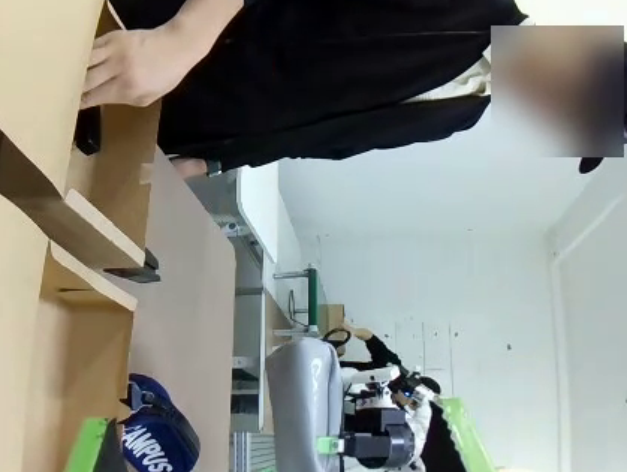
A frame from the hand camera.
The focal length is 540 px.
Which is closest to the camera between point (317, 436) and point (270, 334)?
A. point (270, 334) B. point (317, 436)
B
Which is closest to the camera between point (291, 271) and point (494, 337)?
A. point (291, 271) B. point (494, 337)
A
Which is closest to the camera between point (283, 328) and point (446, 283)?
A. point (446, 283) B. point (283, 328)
B
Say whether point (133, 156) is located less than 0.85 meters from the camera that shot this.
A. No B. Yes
B
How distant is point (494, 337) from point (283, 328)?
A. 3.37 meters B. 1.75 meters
B
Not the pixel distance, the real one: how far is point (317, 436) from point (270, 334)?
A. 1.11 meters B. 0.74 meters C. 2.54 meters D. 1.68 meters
D
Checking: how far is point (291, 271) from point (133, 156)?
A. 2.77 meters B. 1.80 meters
B
